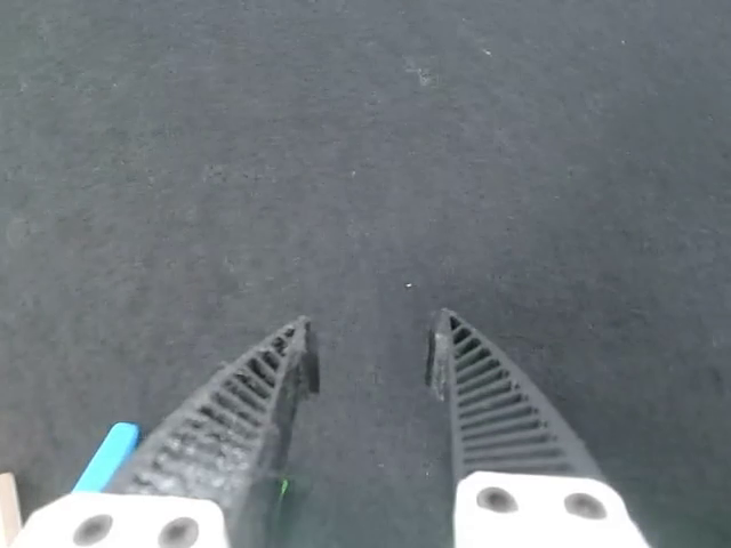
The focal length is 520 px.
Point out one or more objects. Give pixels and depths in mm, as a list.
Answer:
- table (480, 137): 187 mm

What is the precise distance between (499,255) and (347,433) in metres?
0.078

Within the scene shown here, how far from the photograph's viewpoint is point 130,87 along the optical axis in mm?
207

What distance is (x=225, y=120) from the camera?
0.199 metres

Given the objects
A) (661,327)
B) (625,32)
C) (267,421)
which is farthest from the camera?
(625,32)

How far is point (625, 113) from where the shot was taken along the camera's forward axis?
0.605ft

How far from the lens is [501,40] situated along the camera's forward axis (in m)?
0.196

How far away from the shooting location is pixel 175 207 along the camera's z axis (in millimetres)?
192

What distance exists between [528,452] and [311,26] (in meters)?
0.179

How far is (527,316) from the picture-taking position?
0.558 ft

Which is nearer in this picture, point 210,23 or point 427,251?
point 427,251

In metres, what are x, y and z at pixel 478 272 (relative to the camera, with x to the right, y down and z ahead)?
(0.040, 0.002, 0.175)

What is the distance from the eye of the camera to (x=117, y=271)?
0.187m

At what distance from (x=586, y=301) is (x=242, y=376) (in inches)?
4.59

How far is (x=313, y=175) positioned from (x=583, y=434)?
0.407 feet

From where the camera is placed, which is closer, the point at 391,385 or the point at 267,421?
the point at 267,421

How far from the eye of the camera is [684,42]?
0.189 metres

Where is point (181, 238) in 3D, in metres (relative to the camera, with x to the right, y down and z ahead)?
(-0.065, -0.010, 0.188)
